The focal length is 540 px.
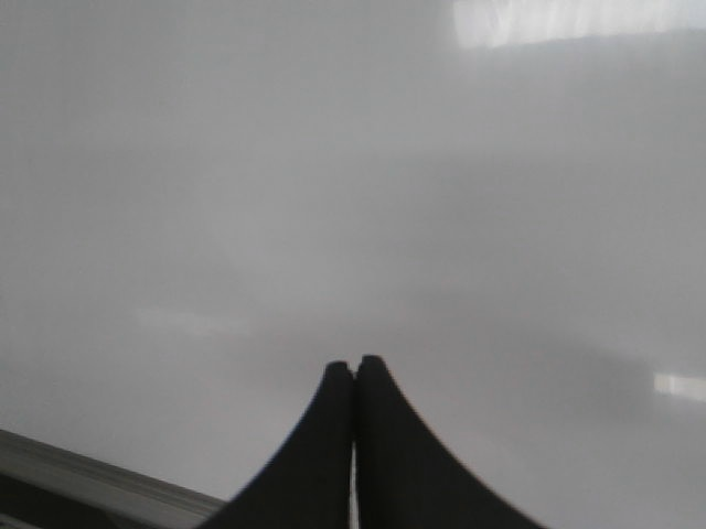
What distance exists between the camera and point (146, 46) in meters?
0.263

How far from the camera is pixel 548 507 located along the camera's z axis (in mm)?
216

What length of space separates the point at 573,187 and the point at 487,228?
0.034 metres

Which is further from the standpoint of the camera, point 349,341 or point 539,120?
point 349,341

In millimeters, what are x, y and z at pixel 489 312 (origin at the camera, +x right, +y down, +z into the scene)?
(53, 24, 216)

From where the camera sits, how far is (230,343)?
251mm

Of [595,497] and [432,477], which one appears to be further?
[595,497]

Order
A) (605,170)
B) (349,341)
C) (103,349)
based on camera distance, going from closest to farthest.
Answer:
(605,170), (349,341), (103,349)

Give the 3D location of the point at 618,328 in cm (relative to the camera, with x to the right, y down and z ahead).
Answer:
(9.7, 2.8, 20.3)

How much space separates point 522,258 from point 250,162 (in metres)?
0.125

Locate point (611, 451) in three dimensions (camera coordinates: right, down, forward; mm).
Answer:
(98, 76, 209)

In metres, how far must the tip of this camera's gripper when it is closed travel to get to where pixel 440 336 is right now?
0.111

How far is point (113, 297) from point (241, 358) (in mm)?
75

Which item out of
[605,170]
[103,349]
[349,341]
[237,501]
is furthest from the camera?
[103,349]

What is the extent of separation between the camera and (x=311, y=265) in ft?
0.782

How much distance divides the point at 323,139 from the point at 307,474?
0.176 meters

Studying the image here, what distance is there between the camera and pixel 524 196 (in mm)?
207

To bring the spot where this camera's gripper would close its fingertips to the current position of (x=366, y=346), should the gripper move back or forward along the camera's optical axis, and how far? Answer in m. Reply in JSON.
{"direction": "forward", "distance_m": 0.115}

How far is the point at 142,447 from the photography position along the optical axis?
269 millimetres

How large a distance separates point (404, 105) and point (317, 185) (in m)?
0.050

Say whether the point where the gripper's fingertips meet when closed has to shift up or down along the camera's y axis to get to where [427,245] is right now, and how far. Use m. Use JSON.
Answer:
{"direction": "up", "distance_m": 0.035}

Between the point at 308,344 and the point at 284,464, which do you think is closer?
the point at 284,464

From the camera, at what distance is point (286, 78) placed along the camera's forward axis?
23.7 centimetres

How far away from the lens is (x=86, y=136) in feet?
0.902

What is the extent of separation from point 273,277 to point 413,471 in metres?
0.178

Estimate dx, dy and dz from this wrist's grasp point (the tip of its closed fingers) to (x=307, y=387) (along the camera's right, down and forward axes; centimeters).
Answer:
(-2.3, 2.8, 12.5)

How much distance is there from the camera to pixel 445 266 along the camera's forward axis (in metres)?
0.220
